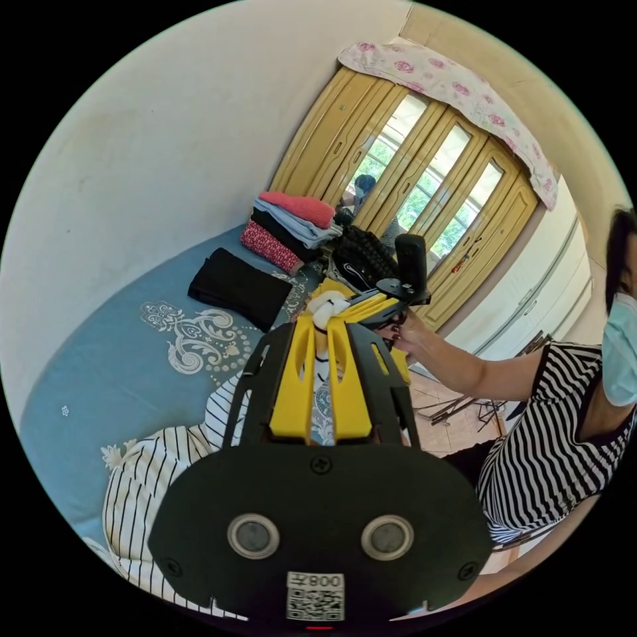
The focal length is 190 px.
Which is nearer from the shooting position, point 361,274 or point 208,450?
point 208,450

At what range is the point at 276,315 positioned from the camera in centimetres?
73.2

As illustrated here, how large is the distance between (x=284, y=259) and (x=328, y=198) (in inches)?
26.83

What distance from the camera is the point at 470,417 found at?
7.149ft

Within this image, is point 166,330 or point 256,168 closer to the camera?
point 166,330

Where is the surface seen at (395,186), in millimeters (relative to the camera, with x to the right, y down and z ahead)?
(556, -1029, 1090)

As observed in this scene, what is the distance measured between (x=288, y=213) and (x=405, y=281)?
0.846 metres

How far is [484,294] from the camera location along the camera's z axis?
145.6cm

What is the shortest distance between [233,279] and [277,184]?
0.978m

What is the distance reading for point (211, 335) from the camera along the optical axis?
0.535 m

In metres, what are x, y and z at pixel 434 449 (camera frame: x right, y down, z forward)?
(1.227, 1.326, 1.518)

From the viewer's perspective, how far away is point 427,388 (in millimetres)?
2131

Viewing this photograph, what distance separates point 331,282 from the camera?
82.9 cm

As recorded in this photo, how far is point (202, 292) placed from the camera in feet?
1.925

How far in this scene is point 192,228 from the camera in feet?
2.261

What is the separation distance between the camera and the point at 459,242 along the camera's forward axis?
125.0 centimetres

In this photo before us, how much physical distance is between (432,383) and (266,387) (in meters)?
2.769

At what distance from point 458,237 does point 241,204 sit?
1.724 meters

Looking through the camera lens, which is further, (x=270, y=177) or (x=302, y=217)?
(x=270, y=177)

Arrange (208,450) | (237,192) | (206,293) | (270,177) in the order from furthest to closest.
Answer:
1. (270,177)
2. (237,192)
3. (206,293)
4. (208,450)

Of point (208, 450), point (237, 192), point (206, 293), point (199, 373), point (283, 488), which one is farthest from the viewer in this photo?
point (237, 192)

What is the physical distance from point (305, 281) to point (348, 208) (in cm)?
74.2

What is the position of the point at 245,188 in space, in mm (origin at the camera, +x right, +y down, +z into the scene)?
(-461, -839, 900)
